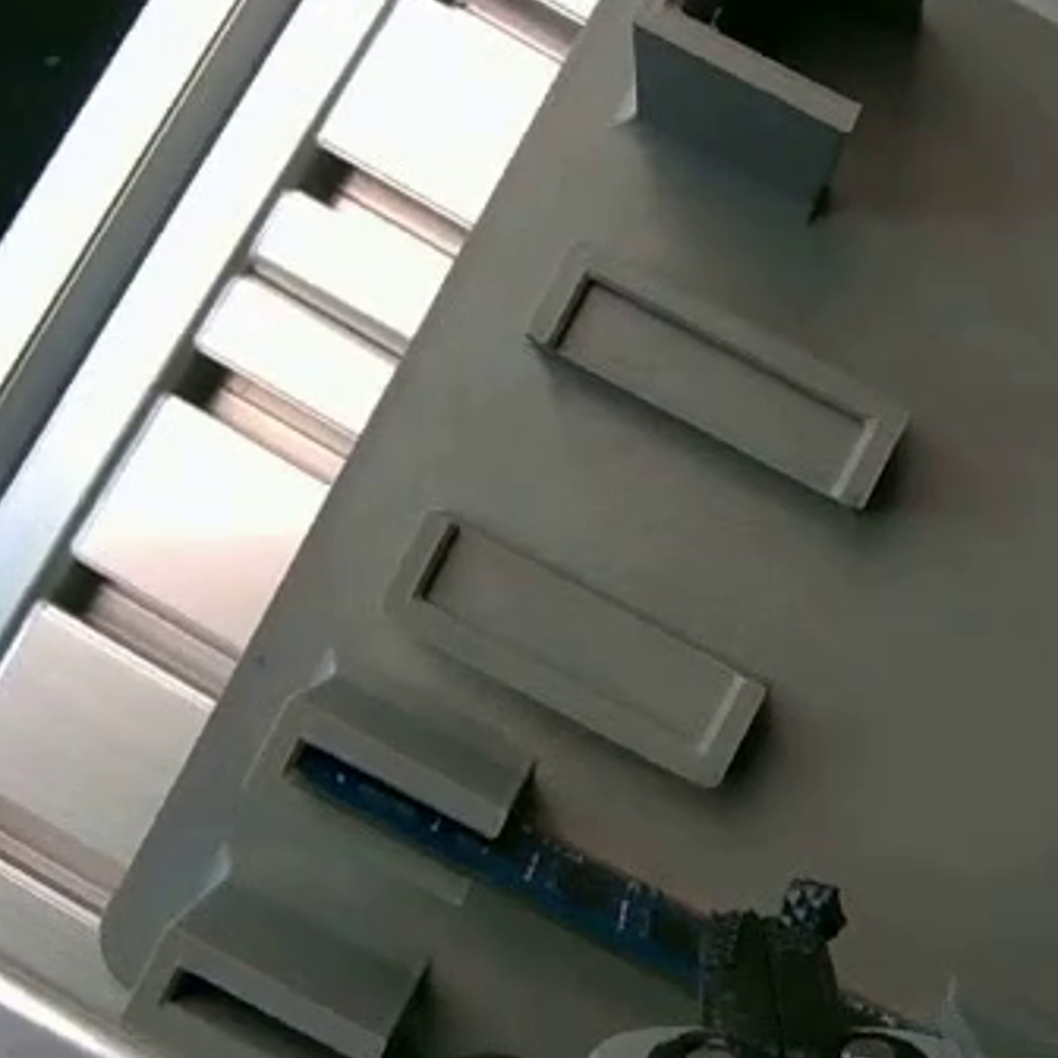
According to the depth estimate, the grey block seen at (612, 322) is 192 millimeters from the camera.
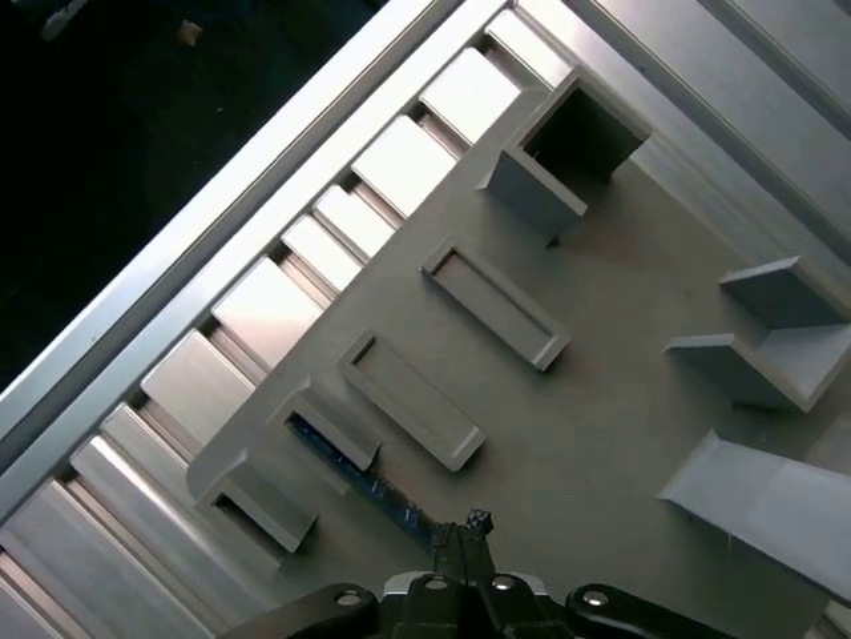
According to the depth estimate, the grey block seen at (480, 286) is 192 millimeters from the camera.
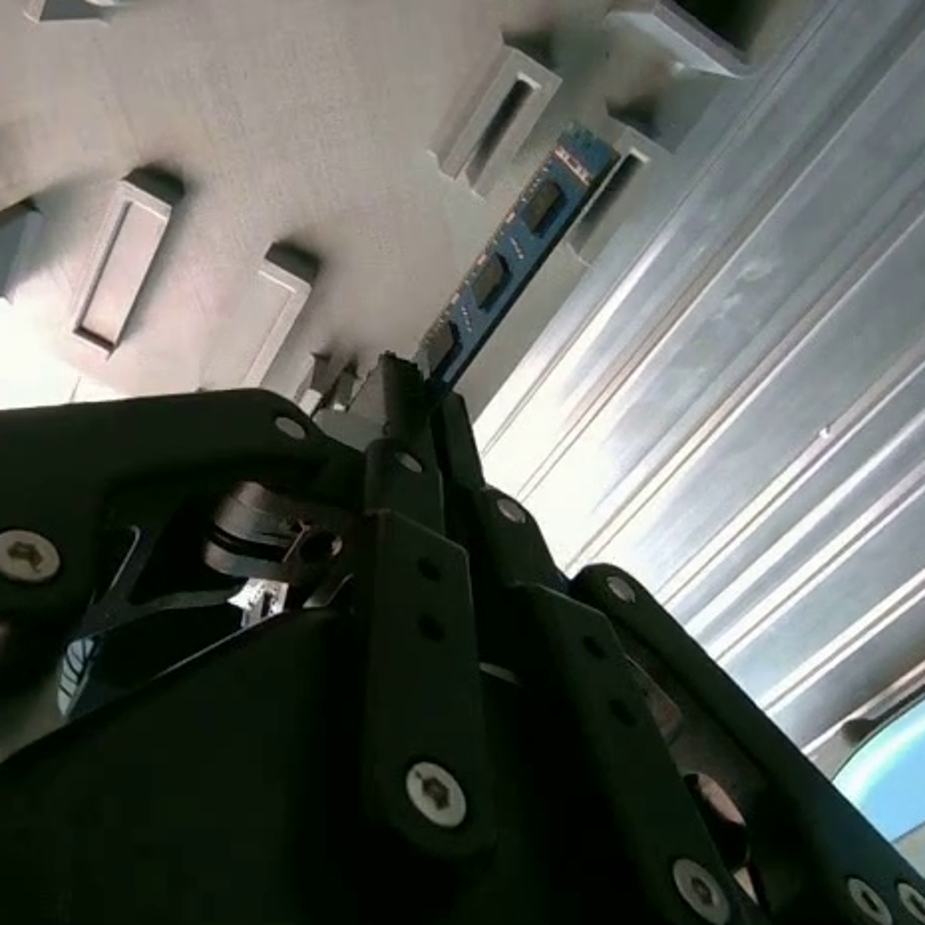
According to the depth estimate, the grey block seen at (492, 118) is 204 millimeters from the camera.
